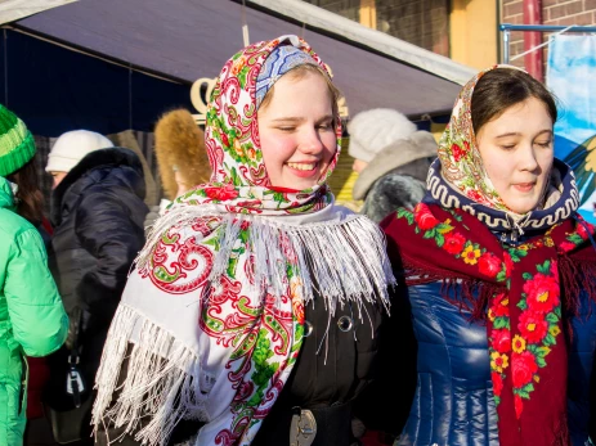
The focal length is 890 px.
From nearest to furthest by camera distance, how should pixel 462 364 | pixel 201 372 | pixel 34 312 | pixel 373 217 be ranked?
pixel 201 372
pixel 462 364
pixel 34 312
pixel 373 217

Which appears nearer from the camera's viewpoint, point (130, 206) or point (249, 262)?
point (249, 262)

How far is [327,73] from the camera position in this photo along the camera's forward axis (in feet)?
7.16

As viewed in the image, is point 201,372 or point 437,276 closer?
point 201,372

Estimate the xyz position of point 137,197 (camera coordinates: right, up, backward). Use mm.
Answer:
(-793, 127, -4428)

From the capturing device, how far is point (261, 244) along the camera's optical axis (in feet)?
6.71

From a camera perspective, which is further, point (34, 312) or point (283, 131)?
point (34, 312)

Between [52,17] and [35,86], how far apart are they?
0.43 m

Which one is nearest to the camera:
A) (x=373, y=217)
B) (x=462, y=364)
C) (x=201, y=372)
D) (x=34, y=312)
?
(x=201, y=372)

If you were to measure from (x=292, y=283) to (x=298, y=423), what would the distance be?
1.08 ft

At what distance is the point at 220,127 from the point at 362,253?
0.47 m

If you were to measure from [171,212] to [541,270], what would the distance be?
98 cm

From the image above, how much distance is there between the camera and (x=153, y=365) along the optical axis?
74.9 inches

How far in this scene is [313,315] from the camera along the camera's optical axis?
6.84 feet

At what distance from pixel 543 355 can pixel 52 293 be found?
1.80 meters

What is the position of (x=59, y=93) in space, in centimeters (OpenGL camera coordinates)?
(-145, 79, -549)

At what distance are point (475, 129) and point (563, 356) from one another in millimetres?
648

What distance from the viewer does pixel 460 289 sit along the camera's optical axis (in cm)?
237

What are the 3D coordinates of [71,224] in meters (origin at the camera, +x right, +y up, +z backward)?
(-1.09, -0.01, -4.33)

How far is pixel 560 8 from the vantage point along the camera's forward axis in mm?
6872

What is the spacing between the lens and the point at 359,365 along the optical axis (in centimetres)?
214

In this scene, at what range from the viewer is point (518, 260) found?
7.77 feet

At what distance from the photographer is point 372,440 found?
97.2 inches
